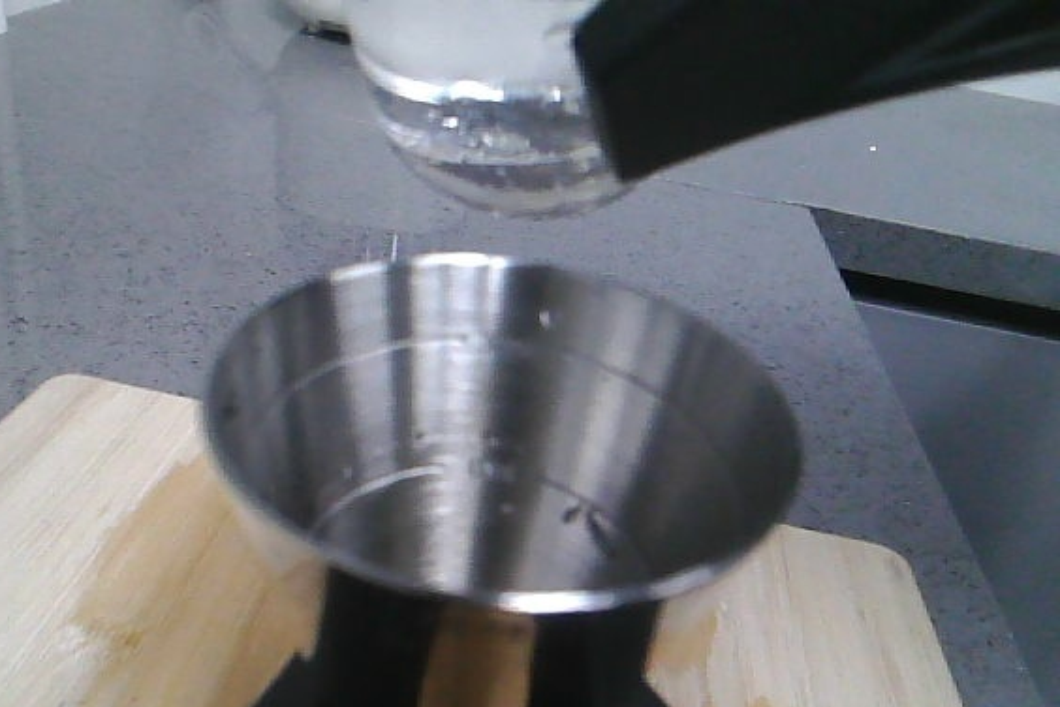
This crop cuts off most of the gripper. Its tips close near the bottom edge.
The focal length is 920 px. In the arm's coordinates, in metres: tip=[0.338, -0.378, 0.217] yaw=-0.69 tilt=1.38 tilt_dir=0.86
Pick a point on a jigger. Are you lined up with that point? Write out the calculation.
Jigger: at (482, 455)
Where the gripper would land if it went straight down: (456, 677)
Error right in the picture: about -0.002 m
Error up in the picture: about -0.001 m
Picture right, in the arm's axes = (cos(yaw), sin(yaw)) = (cos(-0.69), sin(-0.69)) = (0.771, -0.637)
Picture up, in the arm's axes = (-sin(yaw), cos(yaw)) = (0.637, 0.771)
Move = error right * picture right + error up * picture up = -0.002 * (0.771, -0.637) + (-0.001) * (0.637, 0.771) = (-0.002, 0.001) m
Goal = tip + move = (0.338, -0.378) + (-0.002, 0.001) = (0.336, -0.377) m
Length of the move = sqrt((-0.002)^2 + 0.001^2) = 0.002 m
Lined up (within 0.02 m)? 0.002 < 0.02, so yes
